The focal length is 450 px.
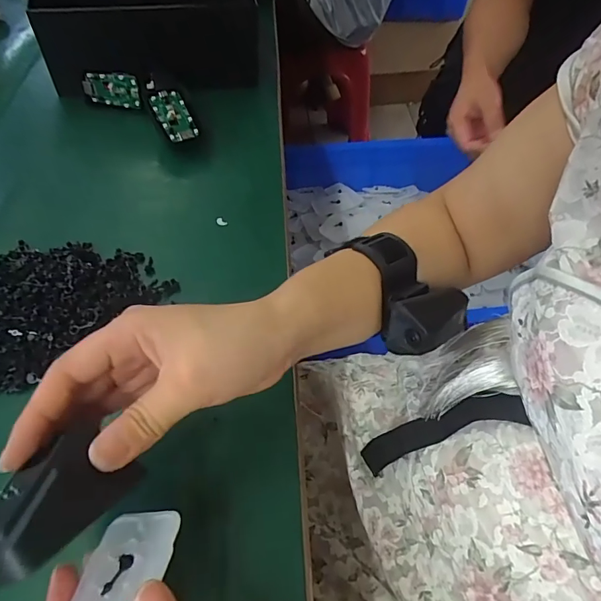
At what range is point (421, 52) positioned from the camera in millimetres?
1548

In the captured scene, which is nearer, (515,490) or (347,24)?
(515,490)

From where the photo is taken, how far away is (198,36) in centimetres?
47.3

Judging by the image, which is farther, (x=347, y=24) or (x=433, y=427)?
(x=347, y=24)

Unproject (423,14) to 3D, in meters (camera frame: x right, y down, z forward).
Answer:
(0.397, -0.920, 1.433)

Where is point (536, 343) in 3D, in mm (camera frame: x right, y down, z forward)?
(117, 22, 221)

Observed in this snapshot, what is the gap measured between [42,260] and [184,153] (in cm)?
17.1

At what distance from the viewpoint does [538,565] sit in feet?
0.800

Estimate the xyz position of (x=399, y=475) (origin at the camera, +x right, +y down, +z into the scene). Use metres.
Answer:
(0.075, 0.132, 0.336)

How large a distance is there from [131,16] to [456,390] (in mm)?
462

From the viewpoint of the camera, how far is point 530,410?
23.4cm

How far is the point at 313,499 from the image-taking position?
15.26 inches

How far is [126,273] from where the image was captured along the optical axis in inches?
13.57

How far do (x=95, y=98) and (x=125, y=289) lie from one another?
0.883 feet

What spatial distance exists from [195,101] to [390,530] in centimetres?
44.3

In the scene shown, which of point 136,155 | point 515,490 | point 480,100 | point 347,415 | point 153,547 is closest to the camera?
point 153,547

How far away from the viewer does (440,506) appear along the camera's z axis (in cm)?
29.1

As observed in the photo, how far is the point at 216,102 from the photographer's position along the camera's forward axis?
50.2cm

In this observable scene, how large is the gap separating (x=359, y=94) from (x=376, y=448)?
1.415m

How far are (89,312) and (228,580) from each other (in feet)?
0.628

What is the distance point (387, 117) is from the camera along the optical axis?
1781 millimetres

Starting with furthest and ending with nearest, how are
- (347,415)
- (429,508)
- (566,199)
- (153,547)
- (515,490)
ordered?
(347,415) → (429,508) → (515,490) → (566,199) → (153,547)
